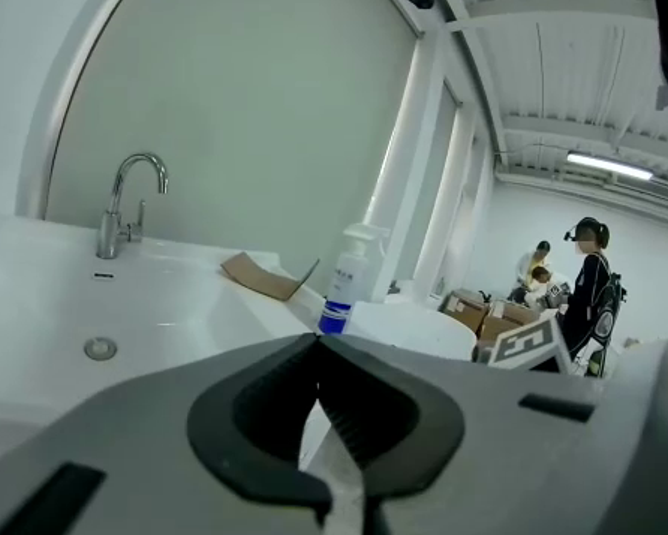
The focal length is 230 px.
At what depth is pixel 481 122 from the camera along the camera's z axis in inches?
84.00

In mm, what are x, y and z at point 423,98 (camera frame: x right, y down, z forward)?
(635, -1114, 1210)

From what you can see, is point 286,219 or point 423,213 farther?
point 423,213

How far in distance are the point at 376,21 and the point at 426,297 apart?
7.812 feet

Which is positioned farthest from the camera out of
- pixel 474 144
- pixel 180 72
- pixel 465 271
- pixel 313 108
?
pixel 465 271

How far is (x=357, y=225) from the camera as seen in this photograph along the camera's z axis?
44.0 cm

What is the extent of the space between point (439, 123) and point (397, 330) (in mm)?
1941

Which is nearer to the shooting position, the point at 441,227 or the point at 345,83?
the point at 345,83

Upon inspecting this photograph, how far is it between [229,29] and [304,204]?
2.641 ft

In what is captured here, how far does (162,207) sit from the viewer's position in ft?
1.980

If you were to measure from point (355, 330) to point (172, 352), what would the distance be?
15.90 inches

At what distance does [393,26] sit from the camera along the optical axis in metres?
0.945

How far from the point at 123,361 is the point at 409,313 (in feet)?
4.499

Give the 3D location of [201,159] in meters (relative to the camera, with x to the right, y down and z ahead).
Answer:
(-0.453, -0.356, 0.630)

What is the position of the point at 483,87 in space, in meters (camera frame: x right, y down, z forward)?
(1.693, -1.855, 1.733)

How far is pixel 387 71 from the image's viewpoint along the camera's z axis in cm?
106.6

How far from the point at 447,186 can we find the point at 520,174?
7.015 feet

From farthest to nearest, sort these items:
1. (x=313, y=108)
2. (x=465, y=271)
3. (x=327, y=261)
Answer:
1. (x=465, y=271)
2. (x=327, y=261)
3. (x=313, y=108)

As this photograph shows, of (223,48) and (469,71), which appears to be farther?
(469,71)

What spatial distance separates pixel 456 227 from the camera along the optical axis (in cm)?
276.4

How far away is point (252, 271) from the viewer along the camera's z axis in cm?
64.2

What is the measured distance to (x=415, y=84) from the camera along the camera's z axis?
1.224m

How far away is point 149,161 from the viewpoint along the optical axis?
1.105 ft
